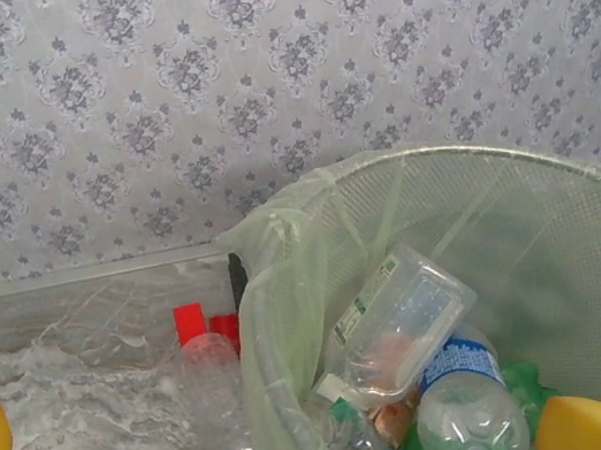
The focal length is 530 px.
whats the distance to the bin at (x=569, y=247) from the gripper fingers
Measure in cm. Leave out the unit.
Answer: 33.1
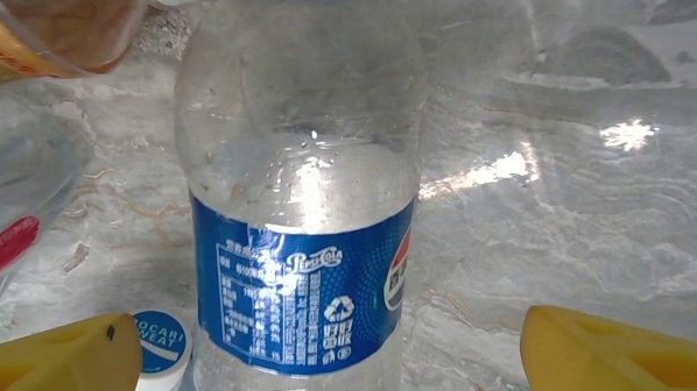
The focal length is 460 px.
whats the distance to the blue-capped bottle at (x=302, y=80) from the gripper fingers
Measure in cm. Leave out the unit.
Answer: 5.1
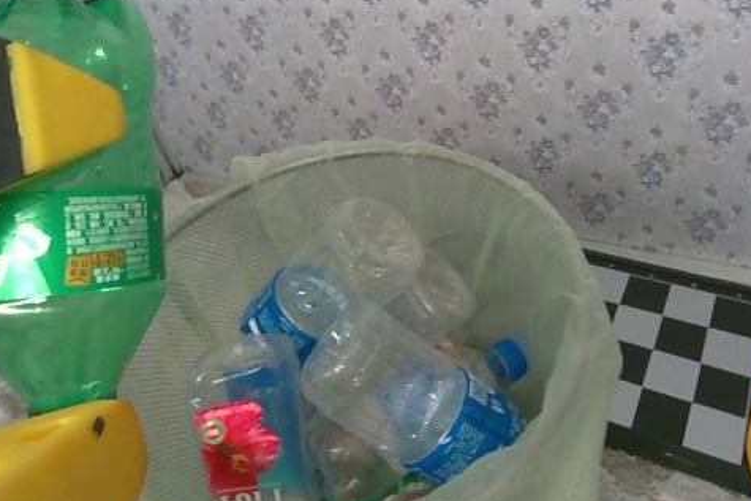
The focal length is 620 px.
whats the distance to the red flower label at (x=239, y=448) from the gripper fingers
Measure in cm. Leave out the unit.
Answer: 26.8
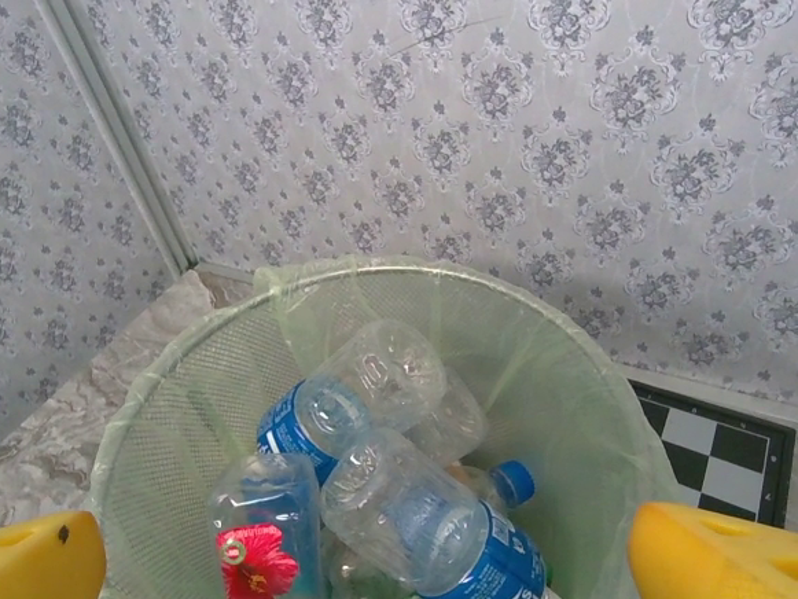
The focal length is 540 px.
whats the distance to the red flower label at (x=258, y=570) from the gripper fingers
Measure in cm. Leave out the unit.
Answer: 21.1
